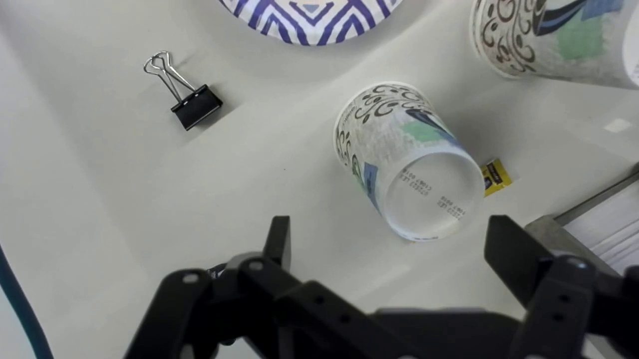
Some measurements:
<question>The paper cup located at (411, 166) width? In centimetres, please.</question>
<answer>Approximately 6.3 centimetres</answer>
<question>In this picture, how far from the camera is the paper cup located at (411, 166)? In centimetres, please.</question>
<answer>Approximately 20.8 centimetres</answer>
